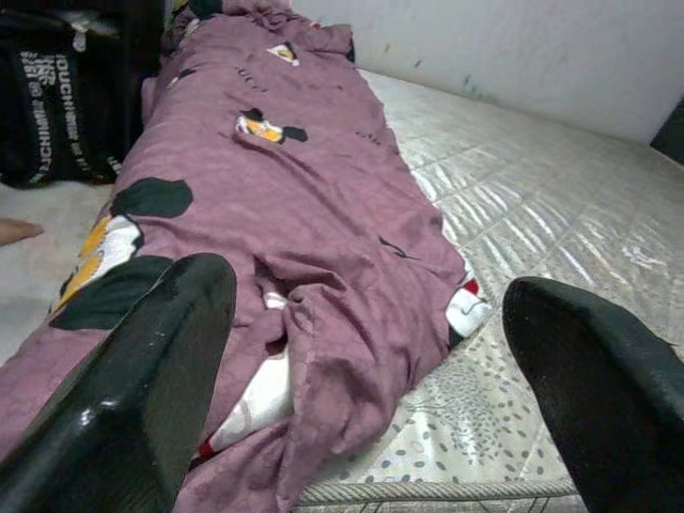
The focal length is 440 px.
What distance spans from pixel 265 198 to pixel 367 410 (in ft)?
1.085

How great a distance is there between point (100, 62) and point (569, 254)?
3.569 feet

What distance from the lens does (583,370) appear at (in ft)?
0.239

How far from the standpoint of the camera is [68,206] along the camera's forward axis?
1.081 m

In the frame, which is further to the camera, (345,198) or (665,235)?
(665,235)

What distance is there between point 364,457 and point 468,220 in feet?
1.578

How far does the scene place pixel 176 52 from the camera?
3.566ft

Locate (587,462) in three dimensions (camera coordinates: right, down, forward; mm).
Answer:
(41, 35, 73)

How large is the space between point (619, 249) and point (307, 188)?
594 mm

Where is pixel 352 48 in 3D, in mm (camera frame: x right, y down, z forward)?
(19, -624, 1314)

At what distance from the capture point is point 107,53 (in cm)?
100.9

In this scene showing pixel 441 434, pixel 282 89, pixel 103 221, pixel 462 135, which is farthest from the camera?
pixel 462 135

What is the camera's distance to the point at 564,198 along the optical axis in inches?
37.02

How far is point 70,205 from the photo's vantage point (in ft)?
3.564

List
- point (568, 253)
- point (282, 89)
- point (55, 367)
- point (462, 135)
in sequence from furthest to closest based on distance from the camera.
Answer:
1. point (462, 135)
2. point (282, 89)
3. point (568, 253)
4. point (55, 367)

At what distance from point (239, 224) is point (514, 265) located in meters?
0.400

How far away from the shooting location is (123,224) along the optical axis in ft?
1.475

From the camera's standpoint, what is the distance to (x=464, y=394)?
1.327 feet

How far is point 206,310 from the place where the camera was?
8.2 centimetres

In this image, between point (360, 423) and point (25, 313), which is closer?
point (360, 423)

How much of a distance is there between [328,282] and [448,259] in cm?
21.0

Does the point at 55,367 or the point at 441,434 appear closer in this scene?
the point at 55,367

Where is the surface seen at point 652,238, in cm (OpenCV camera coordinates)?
(63.0, -3.2, 89.0)
